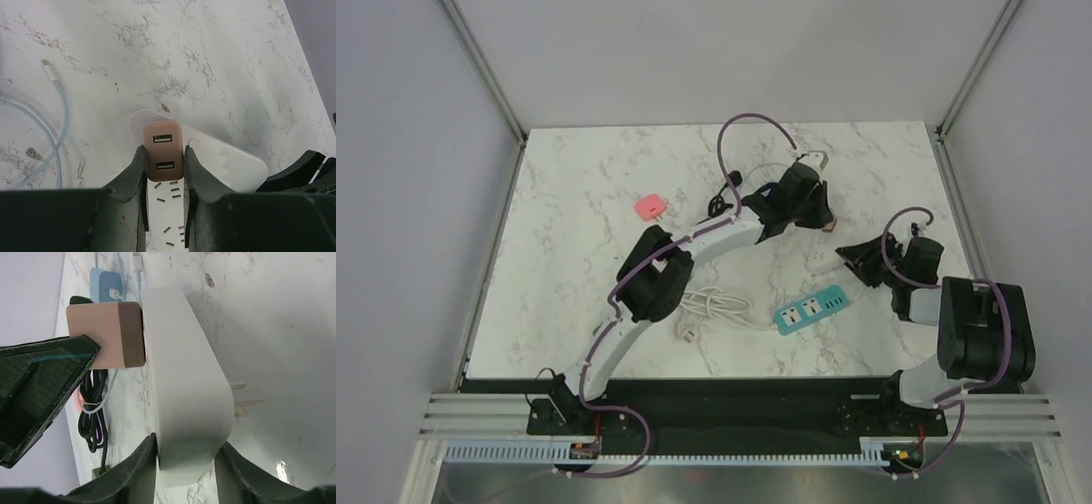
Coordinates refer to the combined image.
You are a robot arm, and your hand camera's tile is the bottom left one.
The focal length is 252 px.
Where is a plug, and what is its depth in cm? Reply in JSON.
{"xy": [111, 335], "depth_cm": 15.4}
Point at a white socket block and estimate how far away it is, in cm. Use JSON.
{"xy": [185, 374], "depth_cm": 9.8}
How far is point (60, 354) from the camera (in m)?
0.147
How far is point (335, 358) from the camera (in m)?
0.108
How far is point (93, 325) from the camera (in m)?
0.152
